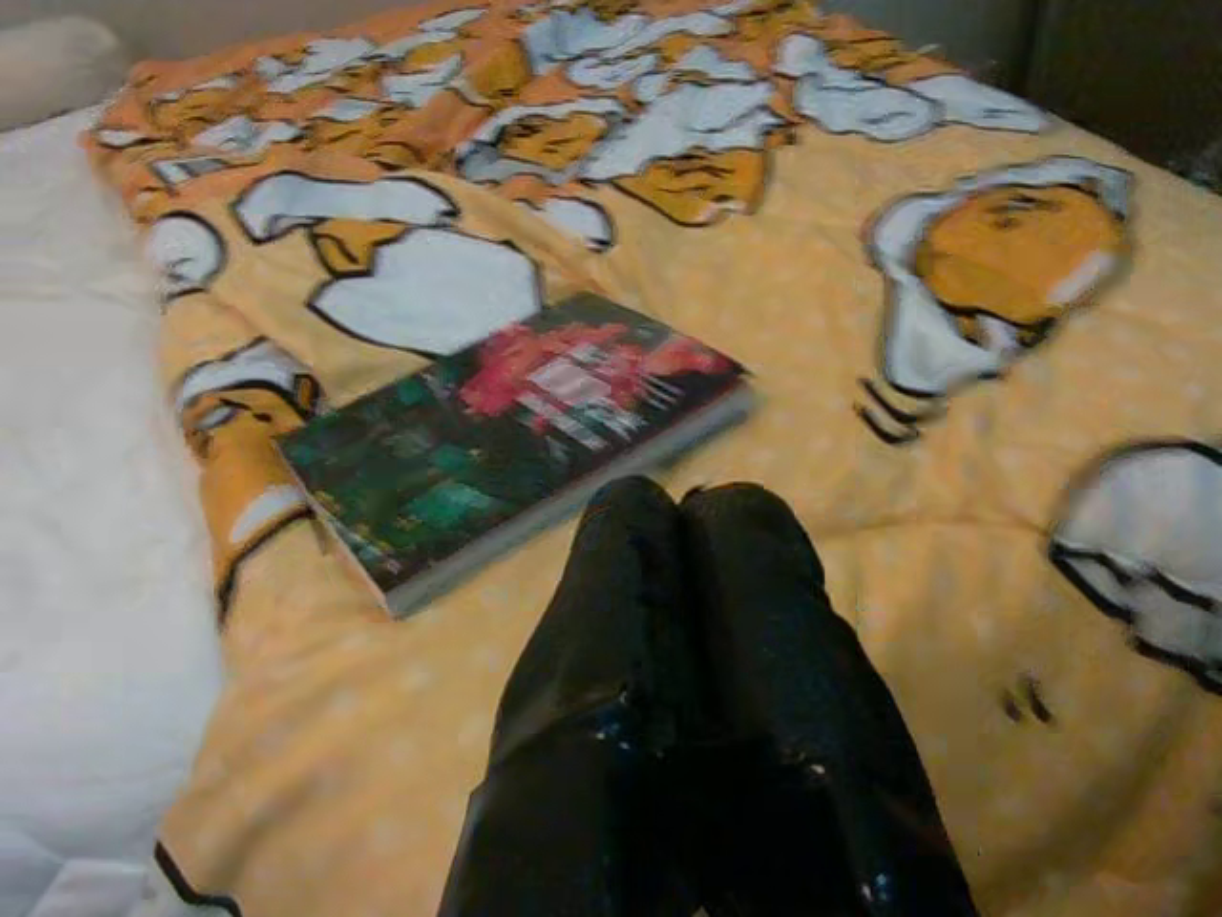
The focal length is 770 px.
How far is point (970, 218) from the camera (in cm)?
45.2
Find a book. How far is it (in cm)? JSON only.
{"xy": [508, 430], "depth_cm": 35.7}
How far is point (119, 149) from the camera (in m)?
0.838
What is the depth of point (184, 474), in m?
0.426
